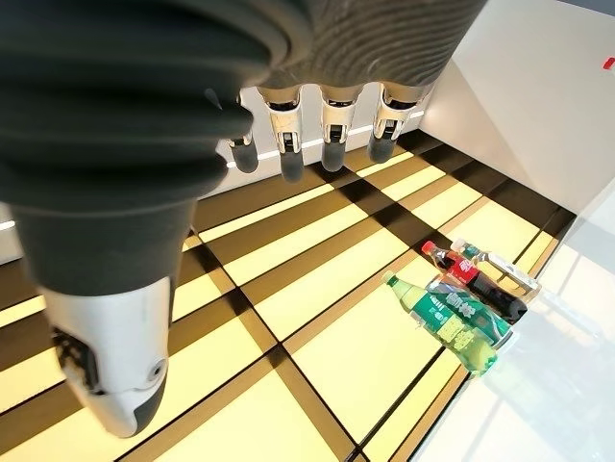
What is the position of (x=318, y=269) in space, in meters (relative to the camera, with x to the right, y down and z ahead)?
(0.069, 0.062, 0.820)

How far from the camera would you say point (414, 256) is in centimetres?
89.2

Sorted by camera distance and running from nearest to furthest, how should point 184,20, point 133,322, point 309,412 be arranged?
point 184,20, point 133,322, point 309,412

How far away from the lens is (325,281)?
0.792 m

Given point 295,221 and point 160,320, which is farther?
point 295,221

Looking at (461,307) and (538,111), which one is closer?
(461,307)

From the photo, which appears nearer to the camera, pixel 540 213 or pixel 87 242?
pixel 87 242

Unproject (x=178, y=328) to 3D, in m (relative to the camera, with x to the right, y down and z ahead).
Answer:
(-0.238, 0.171, 0.632)

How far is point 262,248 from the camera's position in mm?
839

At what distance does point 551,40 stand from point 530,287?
2.766 feet

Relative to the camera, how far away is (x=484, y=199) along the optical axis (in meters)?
1.177

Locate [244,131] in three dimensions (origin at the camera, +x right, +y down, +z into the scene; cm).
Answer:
(-1.1, -2.6, 7.0)

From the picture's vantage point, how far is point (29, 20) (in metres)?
0.041

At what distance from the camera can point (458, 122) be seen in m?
1.314

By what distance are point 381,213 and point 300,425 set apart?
686 millimetres

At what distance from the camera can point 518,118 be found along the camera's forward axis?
1114 millimetres

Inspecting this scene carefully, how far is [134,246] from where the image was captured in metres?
0.062

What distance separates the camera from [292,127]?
160 mm

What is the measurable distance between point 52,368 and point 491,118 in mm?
1544

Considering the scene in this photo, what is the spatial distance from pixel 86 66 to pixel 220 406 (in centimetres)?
59.8

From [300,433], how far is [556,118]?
124.2cm

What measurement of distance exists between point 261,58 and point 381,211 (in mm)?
995

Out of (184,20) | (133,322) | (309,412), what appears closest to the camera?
(184,20)
